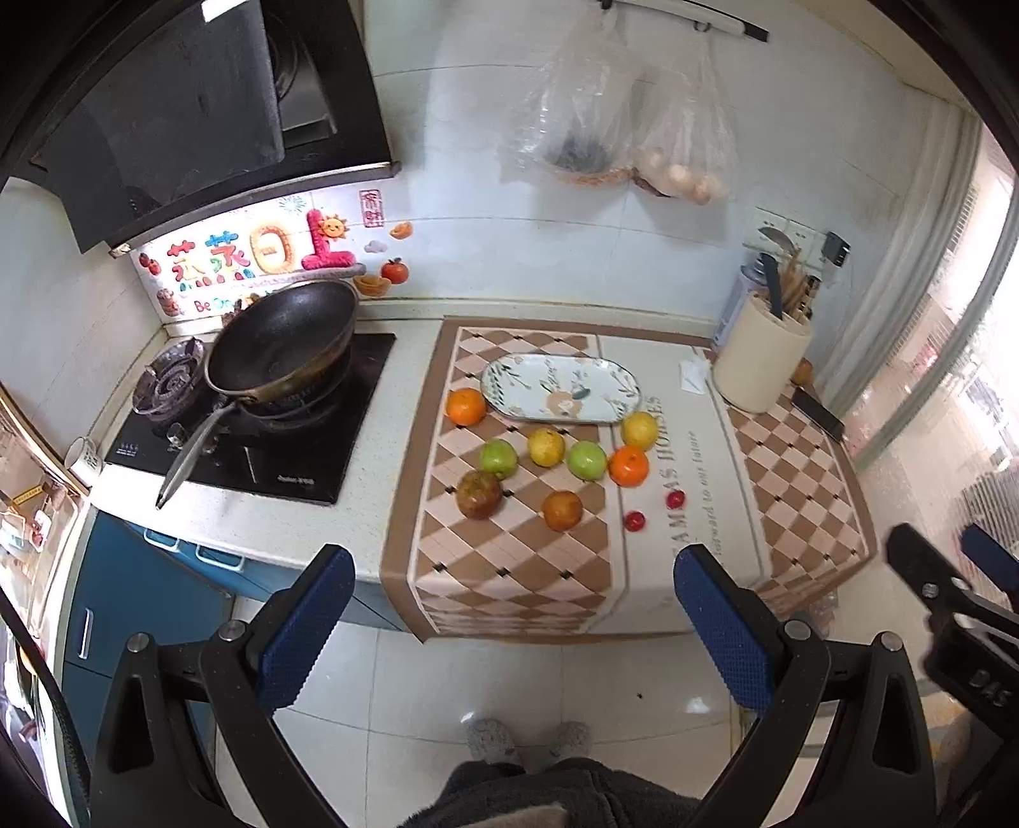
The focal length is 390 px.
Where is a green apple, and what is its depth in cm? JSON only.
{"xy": [589, 461], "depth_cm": 55.1}
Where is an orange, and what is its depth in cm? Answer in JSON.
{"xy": [628, 467], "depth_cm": 55.1}
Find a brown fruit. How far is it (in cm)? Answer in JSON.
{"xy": [560, 510], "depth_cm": 49.3}
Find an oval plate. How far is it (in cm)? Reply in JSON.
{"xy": [525, 386], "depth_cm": 68.4}
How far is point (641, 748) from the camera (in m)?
0.869
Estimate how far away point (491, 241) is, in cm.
68.4
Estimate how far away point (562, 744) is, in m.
0.846
